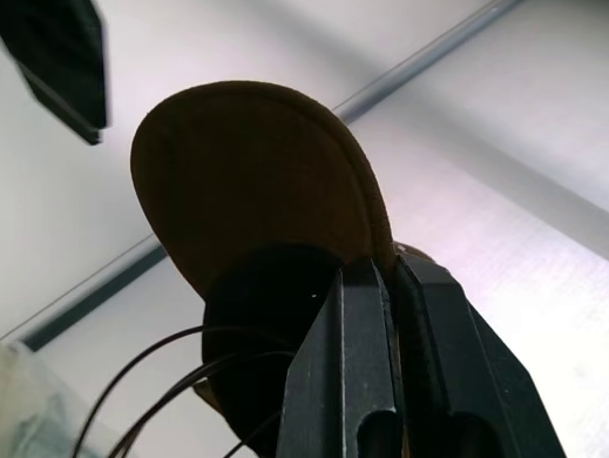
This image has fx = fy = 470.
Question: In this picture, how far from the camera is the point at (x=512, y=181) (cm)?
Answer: 73.6 centimeters

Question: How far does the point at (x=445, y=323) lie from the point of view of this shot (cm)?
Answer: 7.1 centimeters

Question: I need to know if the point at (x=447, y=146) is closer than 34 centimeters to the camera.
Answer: nope

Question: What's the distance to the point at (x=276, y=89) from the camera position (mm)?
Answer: 108 millimeters

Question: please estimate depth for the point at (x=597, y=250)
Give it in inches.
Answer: 25.3 inches

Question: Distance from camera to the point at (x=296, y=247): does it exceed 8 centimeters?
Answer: yep

